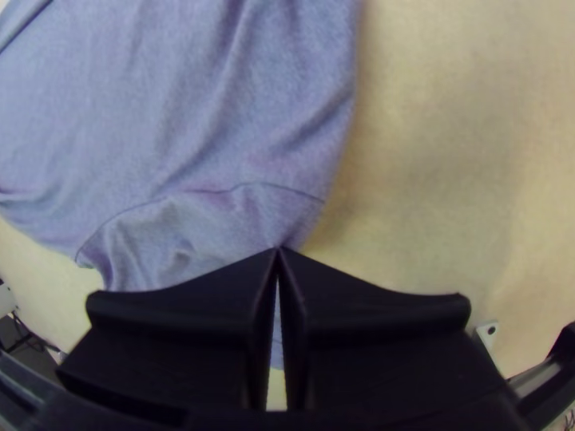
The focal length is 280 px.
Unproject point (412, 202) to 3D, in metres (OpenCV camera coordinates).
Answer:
(0.075, -0.006, 0.152)

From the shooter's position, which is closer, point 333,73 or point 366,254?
point 333,73

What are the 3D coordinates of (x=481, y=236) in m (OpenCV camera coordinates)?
(0.130, 0.018, 0.151)

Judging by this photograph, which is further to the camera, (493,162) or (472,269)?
(472,269)

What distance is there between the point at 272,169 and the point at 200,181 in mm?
49

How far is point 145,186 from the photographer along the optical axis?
174 mm

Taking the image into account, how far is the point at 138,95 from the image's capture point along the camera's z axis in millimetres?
156

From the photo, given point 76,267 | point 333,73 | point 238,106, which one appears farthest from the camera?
point 76,267

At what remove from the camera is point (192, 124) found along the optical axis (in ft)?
0.515

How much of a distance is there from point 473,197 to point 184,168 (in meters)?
0.186

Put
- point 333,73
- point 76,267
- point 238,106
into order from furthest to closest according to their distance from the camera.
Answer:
point 76,267 > point 238,106 > point 333,73

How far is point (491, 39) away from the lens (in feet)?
0.364

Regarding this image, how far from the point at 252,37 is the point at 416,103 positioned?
0.102 m

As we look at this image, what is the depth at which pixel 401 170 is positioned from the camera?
0.485 feet

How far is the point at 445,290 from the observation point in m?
0.167

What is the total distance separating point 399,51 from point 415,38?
14 mm

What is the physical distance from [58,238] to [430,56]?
0.341 m

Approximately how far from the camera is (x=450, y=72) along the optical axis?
125mm

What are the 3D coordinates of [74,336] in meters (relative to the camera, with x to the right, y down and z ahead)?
(-0.290, 0.181, 0.269)

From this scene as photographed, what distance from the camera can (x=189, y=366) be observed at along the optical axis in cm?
3.5

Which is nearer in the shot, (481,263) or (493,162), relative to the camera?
(493,162)

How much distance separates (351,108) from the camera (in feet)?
0.450

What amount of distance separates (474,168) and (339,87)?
0.098 m
